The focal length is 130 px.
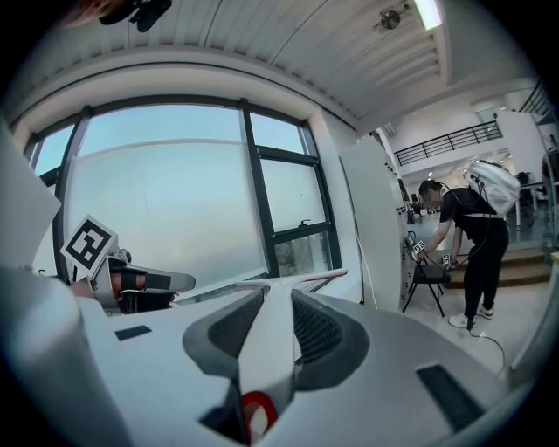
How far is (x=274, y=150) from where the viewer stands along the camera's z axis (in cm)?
121.8

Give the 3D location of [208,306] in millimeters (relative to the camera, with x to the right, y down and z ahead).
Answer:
(-44, 51, 70)

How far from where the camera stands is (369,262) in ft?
4.072

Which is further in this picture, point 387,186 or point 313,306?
point 387,186

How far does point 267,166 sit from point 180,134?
33.94 inches

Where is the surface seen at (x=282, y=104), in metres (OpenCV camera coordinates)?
(0.053, -1.486, 1.275)

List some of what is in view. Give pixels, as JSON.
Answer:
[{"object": "squeegee", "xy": [265, 345]}]

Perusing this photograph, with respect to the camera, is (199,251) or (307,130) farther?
(307,130)

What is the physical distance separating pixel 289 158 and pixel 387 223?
1187 millimetres

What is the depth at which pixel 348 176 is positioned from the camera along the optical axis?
1.334 metres

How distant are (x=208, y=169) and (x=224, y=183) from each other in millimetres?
175

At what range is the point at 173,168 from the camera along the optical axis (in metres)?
0.813

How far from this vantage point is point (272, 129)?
142.2cm

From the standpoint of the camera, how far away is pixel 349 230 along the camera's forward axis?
1420 millimetres

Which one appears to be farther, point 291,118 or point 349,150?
point 291,118

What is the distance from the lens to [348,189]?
54.23 inches

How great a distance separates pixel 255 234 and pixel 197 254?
19.22 inches

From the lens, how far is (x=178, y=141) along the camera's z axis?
83.1 cm
